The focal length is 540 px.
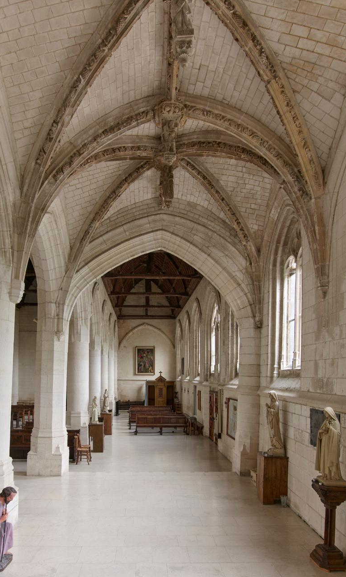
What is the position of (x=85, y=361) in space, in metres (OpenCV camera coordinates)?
(-2.86, 2.39, 17.47)

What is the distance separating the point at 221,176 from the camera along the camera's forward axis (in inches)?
482

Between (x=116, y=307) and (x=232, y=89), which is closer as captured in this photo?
(x=232, y=89)

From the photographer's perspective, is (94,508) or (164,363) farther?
(164,363)

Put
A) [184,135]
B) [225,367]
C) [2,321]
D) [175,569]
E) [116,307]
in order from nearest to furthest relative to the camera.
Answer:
[175,569] < [2,321] < [184,135] < [225,367] < [116,307]

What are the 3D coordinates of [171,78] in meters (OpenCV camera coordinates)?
(-0.03, -3.44, 8.68)

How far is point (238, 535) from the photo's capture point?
8039 mm

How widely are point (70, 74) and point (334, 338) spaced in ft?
17.9

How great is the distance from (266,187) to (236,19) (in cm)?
518

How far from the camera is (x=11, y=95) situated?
25.3ft

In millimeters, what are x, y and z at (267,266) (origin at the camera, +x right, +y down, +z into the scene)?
(2231, -533, 12813)

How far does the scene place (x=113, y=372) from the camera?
32233mm

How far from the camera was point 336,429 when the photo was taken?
22.9ft

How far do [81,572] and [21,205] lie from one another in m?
5.31

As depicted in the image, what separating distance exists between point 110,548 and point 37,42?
22.8 feet

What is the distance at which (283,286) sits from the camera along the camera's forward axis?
1238 centimetres

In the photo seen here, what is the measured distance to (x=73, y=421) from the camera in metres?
16.9

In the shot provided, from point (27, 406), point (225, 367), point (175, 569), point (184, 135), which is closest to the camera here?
point (175, 569)

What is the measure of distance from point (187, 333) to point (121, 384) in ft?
29.8

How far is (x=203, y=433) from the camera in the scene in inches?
860

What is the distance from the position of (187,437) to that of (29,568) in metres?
14.9

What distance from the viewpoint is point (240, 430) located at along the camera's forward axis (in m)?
13.2

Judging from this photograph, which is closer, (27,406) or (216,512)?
(216,512)
